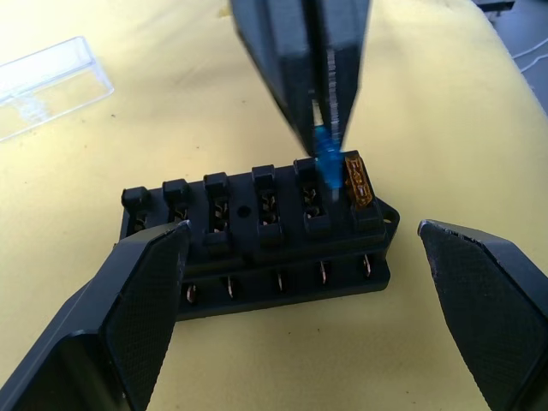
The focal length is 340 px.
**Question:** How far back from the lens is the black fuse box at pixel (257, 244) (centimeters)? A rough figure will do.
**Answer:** 11 centimeters

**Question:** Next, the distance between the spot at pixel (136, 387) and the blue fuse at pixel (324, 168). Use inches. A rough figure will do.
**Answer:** 3 inches

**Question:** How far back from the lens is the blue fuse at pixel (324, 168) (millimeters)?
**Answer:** 100 millimeters

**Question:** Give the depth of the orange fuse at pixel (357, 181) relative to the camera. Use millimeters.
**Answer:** 108 millimeters

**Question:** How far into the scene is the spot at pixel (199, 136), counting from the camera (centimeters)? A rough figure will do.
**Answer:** 18 centimeters

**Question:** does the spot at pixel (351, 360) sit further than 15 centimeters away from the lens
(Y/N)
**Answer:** N

